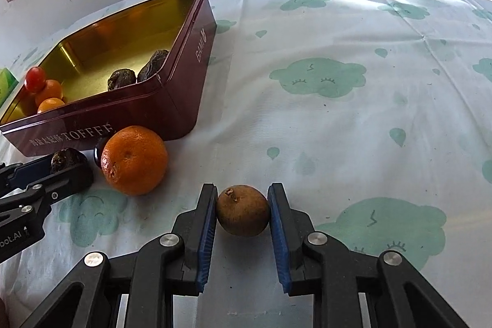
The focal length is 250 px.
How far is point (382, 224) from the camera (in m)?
0.103
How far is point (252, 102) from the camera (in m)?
0.176
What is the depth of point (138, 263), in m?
0.063
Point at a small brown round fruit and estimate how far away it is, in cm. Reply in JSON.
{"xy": [242, 212], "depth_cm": 10.0}
